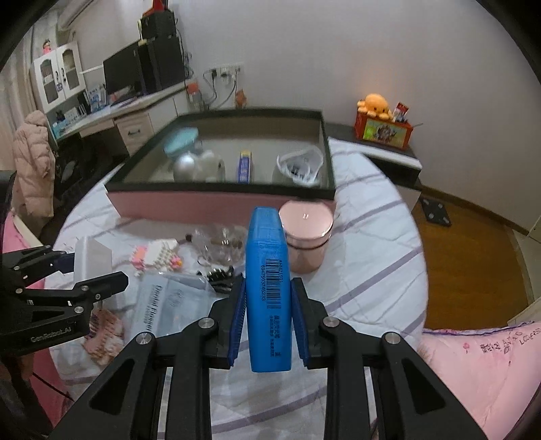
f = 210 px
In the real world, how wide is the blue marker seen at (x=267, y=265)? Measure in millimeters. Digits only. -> 23
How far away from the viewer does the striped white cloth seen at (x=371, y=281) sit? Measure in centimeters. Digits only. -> 17.2
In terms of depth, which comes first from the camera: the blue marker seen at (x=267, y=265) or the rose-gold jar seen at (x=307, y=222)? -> blue marker
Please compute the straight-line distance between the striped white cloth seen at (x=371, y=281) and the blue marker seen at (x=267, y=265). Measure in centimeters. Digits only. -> 11.7
